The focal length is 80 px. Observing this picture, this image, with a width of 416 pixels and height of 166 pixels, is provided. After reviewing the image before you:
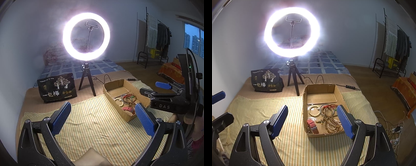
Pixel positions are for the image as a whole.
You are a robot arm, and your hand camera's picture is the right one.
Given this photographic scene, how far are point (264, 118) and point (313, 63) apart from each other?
759mm

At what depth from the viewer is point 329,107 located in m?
0.359

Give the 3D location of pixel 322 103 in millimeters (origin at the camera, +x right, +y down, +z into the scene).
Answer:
(50, 93, 383)

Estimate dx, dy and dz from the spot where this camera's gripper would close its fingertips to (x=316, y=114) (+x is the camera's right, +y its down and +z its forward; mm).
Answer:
(18, 96, 206)

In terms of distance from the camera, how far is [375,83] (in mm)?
1098

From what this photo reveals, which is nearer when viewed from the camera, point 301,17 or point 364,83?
point 301,17

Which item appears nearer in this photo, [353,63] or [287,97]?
[287,97]

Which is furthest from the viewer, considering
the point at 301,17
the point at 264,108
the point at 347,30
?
the point at 347,30

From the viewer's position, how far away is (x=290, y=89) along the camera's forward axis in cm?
49.1

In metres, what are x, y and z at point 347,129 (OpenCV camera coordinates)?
(0.039, 0.049, 0.071)

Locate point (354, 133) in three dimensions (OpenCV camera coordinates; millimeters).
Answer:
(42, 49, 59)

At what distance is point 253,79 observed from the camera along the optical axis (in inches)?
16.90

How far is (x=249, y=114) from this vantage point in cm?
30.5

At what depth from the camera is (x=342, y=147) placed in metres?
0.206

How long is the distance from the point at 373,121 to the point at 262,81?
0.683m

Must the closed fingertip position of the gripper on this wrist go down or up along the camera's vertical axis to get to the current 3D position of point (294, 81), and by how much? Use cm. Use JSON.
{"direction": "up", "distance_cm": 5.7}

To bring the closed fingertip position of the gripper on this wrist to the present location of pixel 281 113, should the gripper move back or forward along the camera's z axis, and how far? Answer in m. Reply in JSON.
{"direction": "back", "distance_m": 0.038}

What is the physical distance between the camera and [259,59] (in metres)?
0.750

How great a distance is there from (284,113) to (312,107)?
278 millimetres

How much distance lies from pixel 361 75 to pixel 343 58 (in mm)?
559

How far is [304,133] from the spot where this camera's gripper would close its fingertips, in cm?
20.8

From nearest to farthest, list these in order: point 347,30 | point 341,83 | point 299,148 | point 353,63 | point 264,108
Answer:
1. point 299,148
2. point 264,108
3. point 341,83
4. point 347,30
5. point 353,63

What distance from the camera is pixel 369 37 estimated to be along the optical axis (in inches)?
48.05

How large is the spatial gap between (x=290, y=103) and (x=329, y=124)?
0.741 ft

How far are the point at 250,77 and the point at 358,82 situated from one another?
4.905 feet

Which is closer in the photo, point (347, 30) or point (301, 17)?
point (301, 17)

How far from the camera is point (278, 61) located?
99.9cm
